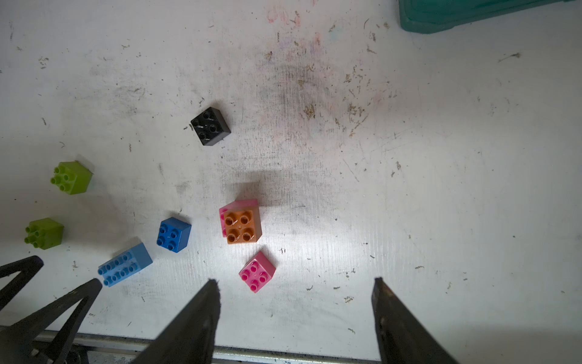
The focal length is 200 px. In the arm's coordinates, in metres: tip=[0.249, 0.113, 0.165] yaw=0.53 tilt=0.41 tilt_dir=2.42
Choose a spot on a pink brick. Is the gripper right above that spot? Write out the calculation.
Pink brick: at (257, 273)
Where the gripper would land: (314, 211)
Offset right in the picture ≈ -0.068 m
Offset up in the picture ≈ -0.073 m
Picture right, in the arm's axes = (cos(yaw), sin(yaw)) = (cos(0.53), sin(0.53)) = (0.863, 0.506)
Picture up, in the arm's axes = (-sin(yaw), cos(yaw)) = (-0.506, 0.863)
Move = offset right × picture right + offset up × picture up = -0.068 × (0.863, 0.506) + (-0.073) × (-0.506, 0.863) = (-0.022, -0.097) m
Target = tip + move = (0.249, 0.113) + (-0.022, -0.097) = (0.227, 0.016) m
Distance to move = √((-0.022)² + (-0.097)²) = 0.099 m
Lined up (within 0.02 m)? 0.099 ≥ 0.02, so no
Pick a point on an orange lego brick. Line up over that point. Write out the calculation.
Orange lego brick: at (241, 217)
Where the gripper would land: (314, 211)
Offset right in the picture ≈ -0.069 m
Offset up in the picture ≈ 0.005 m (as if seen from straight overhead; perspective puts the point's pixel below the landing spot)
Picture right, in the arm's axes = (cos(yaw), sin(yaw)) = (cos(0.53), sin(0.53)) = (0.863, 0.506)
Picture up, in the arm's axes = (-sin(yaw), cos(yaw)) = (-0.506, 0.863)
Move = offset right × picture right + offset up × picture up = -0.069 × (0.863, 0.506) + 0.005 × (-0.506, 0.863) = (-0.062, -0.031) m
Target = tip + move = (0.249, 0.113) + (-0.062, -0.031) = (0.187, 0.082) m
Distance to move = √((-0.062)² + (-0.031)²) = 0.069 m
Lined up already (within 0.02 m)? 0.069 ≥ 0.02, so no
